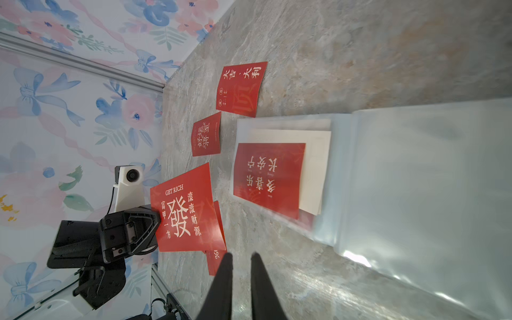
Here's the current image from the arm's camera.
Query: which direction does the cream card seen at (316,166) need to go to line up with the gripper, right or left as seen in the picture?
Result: left
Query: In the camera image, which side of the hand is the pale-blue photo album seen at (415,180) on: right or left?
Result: right
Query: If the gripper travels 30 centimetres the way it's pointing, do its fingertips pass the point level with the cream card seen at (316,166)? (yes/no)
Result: Yes
